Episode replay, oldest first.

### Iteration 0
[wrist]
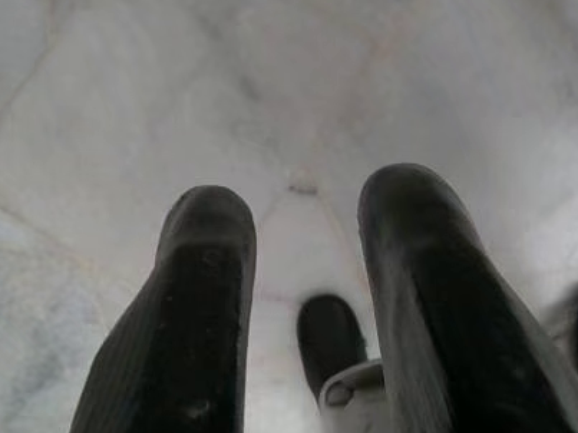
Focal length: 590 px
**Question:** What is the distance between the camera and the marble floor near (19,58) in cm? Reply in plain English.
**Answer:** Seen from the camera, the marble floor near (19,58) lies at a depth of 64.5 cm.


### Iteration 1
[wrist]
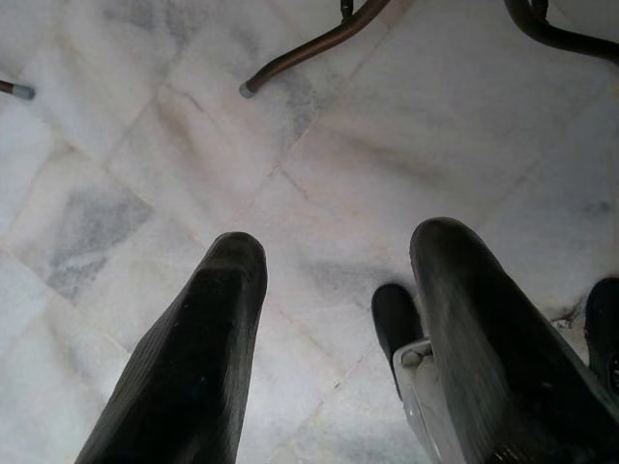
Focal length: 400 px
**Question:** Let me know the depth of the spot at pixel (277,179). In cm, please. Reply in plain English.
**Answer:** From where the picture was taken, the spot at pixel (277,179) is about 68.9 cm away.

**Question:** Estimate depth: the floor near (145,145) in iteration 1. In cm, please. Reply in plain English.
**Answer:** The z-distance from the camera to the floor near (145,145) in iteration 1 is 73.9 cm.

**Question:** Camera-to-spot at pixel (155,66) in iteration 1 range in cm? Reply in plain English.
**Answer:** The spot at pixel (155,66) in iteration 1 lies at roughly 75.0 cm from the camera.

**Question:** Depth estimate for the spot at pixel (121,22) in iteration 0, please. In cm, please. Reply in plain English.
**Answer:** The z-distance from the camera to the spot at pixel (121,22) in iteration 0 is 64.7 cm.

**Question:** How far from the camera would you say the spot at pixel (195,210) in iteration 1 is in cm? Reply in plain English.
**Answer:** The camera is separated from the spot at pixel (195,210) in iteration 1 by 71.4 cm.

